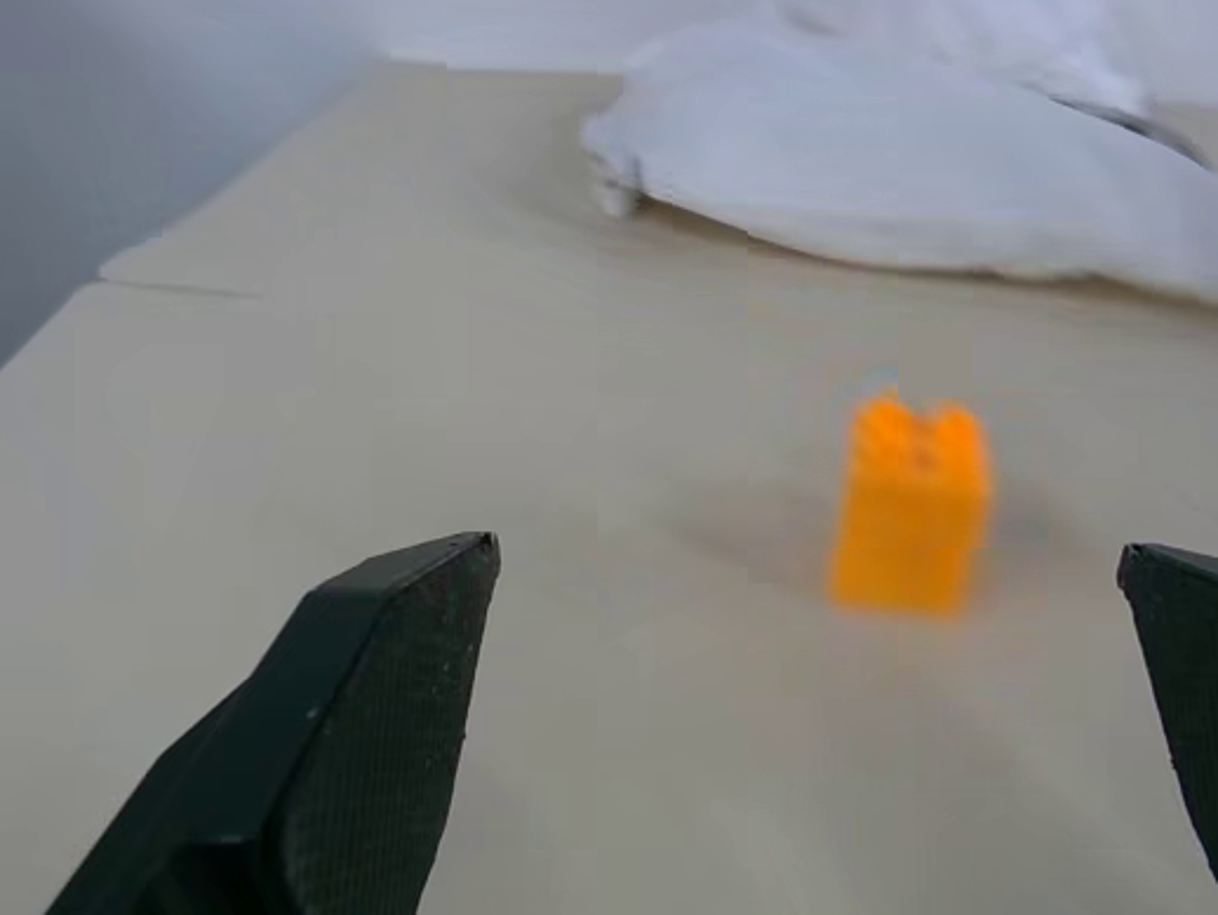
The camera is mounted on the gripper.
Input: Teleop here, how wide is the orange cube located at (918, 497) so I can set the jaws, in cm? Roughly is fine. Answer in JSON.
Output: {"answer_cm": 3}
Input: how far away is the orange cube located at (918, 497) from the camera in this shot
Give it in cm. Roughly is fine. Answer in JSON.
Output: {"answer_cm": 21}
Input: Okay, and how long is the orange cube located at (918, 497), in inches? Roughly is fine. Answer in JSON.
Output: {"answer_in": 2}
